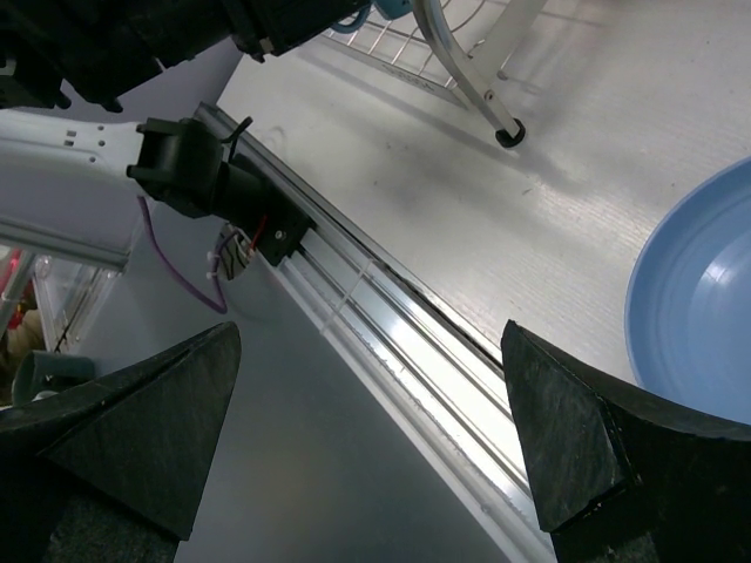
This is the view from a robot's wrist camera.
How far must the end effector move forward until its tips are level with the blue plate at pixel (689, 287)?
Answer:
3.6 inches in the pointing direction.
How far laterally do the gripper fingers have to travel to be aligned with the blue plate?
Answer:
Looks like 7.4 inches right.
